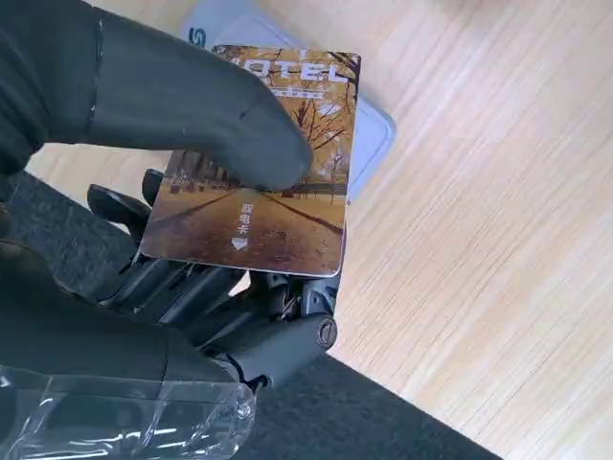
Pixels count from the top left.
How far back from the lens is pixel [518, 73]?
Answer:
about 10.3 inches
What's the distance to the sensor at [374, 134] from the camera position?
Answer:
about 9.1 inches
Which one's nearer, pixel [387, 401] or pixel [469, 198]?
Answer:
pixel [469, 198]
